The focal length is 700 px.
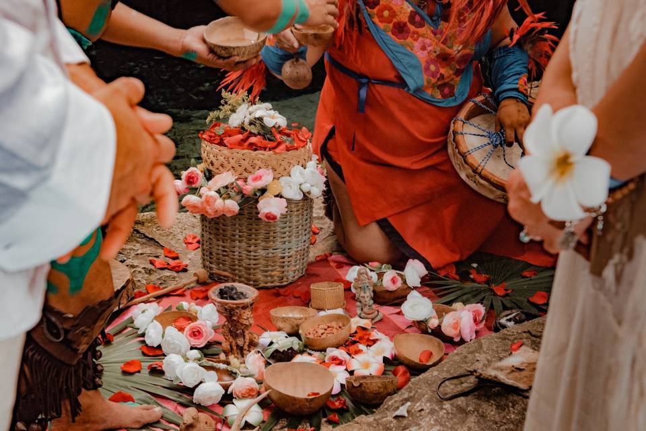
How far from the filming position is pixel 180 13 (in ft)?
17.7

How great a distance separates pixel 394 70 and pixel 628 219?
2.08 m

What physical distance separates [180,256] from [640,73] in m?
2.76

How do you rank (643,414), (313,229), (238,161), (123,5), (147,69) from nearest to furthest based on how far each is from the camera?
1. (643,414)
2. (123,5)
3. (238,161)
4. (313,229)
5. (147,69)

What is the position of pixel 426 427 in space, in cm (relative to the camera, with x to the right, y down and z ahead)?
(27, 55, 179)

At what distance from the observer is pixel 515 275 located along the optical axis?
3.12m

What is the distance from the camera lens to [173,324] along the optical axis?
2.61 meters

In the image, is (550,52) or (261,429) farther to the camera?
(550,52)

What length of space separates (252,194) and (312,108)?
10.7 feet

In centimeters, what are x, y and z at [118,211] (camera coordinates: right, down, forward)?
(-31, -1, 106)

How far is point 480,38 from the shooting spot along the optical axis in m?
2.98

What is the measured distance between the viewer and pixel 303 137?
9.83 feet

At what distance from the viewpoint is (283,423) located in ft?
6.99

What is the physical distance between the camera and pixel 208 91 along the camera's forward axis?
19.0 ft

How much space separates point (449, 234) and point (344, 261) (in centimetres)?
51

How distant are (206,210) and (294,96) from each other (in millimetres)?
3571

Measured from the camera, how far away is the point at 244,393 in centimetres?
219

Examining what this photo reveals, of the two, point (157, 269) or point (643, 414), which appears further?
point (157, 269)

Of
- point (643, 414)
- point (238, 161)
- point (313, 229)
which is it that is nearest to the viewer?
point (643, 414)

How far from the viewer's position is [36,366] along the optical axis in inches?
62.1

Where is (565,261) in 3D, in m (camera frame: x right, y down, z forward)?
(0.40, 0.08, 1.16)

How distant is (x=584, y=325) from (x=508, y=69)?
2122 millimetres

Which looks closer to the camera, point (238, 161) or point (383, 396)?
point (383, 396)
